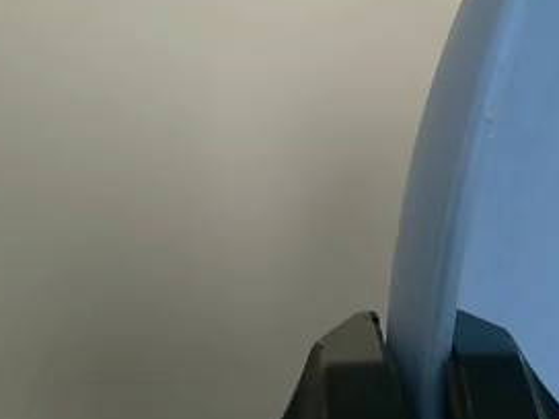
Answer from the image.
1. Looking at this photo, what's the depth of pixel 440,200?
Its depth is about 77 mm.
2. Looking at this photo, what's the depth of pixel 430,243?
Its depth is about 77 mm.
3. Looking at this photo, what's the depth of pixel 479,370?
Its depth is about 74 mm.
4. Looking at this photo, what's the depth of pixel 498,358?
Its depth is about 76 mm.
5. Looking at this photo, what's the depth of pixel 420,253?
Its depth is about 79 mm.
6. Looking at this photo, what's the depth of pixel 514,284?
Its depth is about 120 mm.
